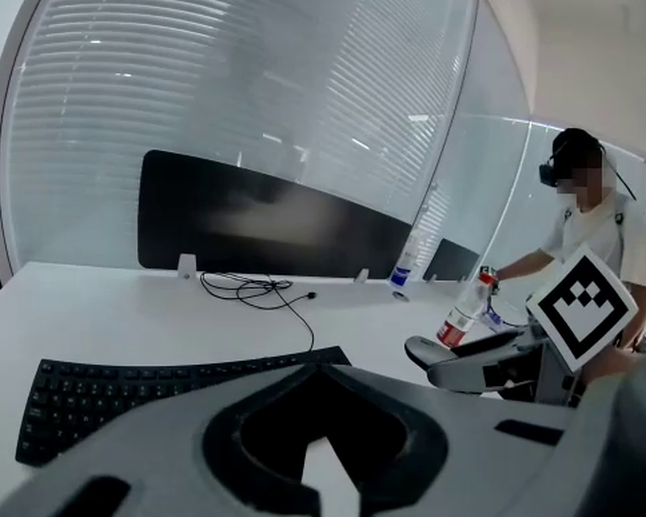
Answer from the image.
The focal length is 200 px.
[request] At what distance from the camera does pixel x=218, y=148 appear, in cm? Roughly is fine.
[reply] About 36cm
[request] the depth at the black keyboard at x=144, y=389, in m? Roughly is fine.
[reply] About 0.15m
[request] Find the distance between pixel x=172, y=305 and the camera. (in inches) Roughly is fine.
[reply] About 12in
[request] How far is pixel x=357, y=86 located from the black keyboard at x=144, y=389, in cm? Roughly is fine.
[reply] About 71cm
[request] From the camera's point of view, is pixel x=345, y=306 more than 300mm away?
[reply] Yes
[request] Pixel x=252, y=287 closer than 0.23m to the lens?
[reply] No
